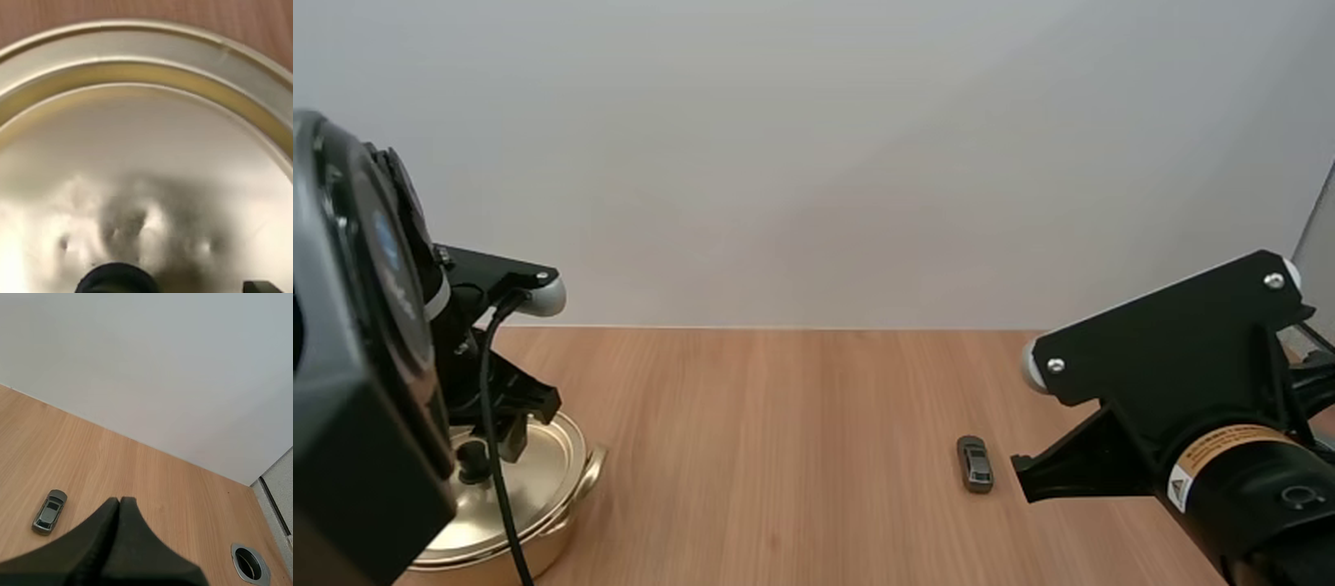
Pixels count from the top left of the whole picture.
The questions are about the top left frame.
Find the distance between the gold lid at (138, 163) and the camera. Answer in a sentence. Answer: The depth of the gold lid at (138, 163) is 161 millimetres.
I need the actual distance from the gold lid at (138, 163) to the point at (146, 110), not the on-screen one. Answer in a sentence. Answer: The distance from the gold lid at (138, 163) to the point at (146, 110) is 17 millimetres.
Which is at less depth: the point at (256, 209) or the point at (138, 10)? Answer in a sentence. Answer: In the depth comparison of the point at (256, 209) and the point at (138, 10), the closer one is the point at (256, 209).
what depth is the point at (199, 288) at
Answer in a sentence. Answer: The point at (199, 288) sits 156 millimetres from the camera.
